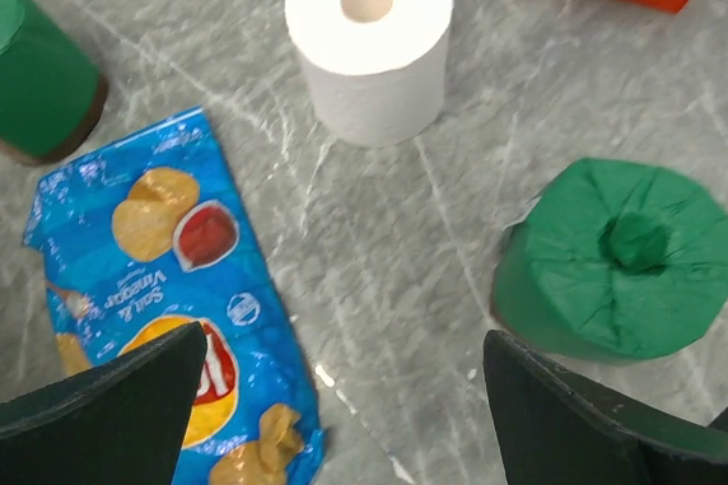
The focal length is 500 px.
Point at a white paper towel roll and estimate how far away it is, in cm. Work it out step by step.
Pixel: (367, 29)
Opposite edges: (301, 59), (444, 59)
Size in pixels = 444 - 301 = 143 px
Actual size ≈ 9.8 cm
Depth = focal length × actual size / size in pixels = 500 × 9.8 / 143 = 34.3 cm
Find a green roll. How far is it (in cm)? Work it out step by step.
Pixel: (615, 270)
Opposite edges: (602, 360), (632, 163)
Size in pixels = √((632 - 602)² + (360 - 163)²) = 199 px
Actual size ≈ 11.1 cm
Depth = focal length × actual size / size in pixels = 500 × 11.1 / 199 = 27.9 cm
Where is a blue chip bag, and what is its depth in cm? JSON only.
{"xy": [140, 229], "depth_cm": 39.6}
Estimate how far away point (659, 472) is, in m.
0.062
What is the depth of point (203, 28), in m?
0.453
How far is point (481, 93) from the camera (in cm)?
41.4
